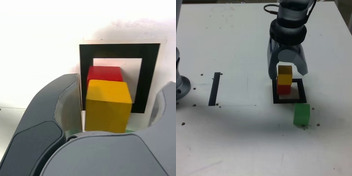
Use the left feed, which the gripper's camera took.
(1) Is the camera more than 0.088 meters away from the point at (153, 67)? (Y/N)
Solution: Y
(2) Depth of the red cube seen at (104, 73) from the viewer? Report lengths in m.
Solution: ~0.175 meters
(3) Depth-wise, the point at (144, 39) or the point at (34, 72): which comes first?
Solution: The point at (144, 39)
(4) Distance between the red cube seen at (104, 73) and the point at (153, 67) please
Report lengths in m.
Solution: ~0.067 meters
(5) If I'm looking through this camera, how far away is the point at (100, 14)? Report lengths in m.
Solution: ~0.165 meters
